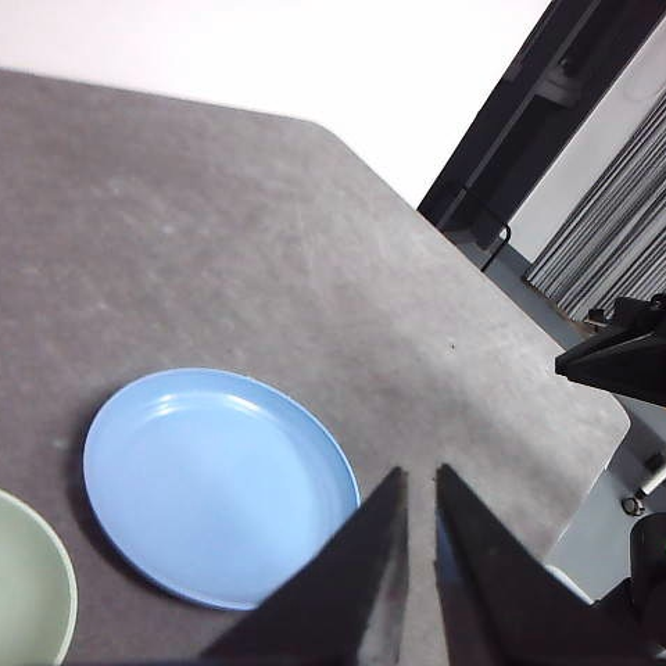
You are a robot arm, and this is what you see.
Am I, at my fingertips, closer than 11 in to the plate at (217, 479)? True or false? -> false
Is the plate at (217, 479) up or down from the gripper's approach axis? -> down
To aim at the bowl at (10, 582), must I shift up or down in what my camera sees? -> down
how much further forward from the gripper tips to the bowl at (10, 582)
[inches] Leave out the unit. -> 5.9
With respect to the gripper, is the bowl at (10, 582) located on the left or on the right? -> left
